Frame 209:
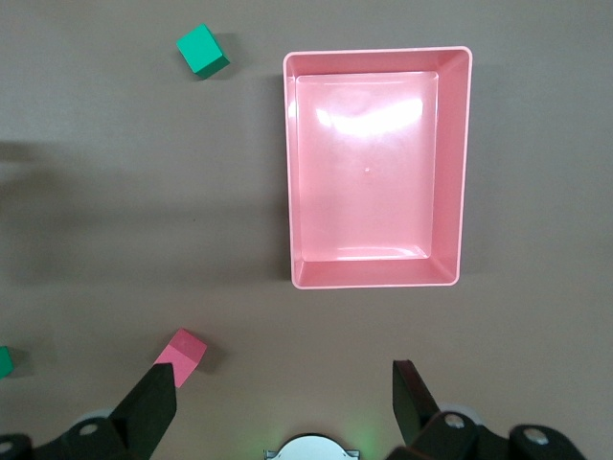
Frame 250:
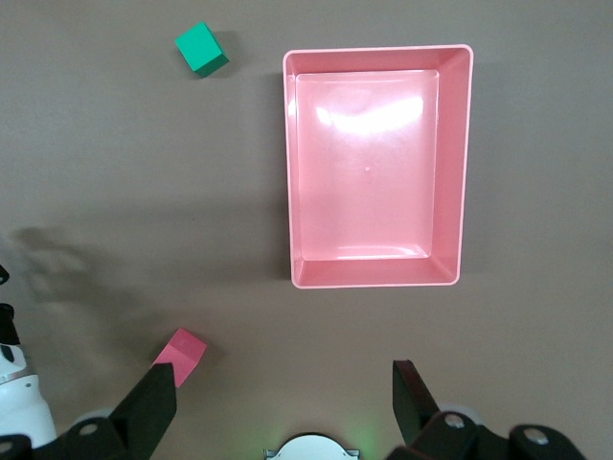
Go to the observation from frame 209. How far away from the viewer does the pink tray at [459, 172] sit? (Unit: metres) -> 0.51 meters.
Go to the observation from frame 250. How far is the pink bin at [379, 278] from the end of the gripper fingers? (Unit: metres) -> 0.41 meters.
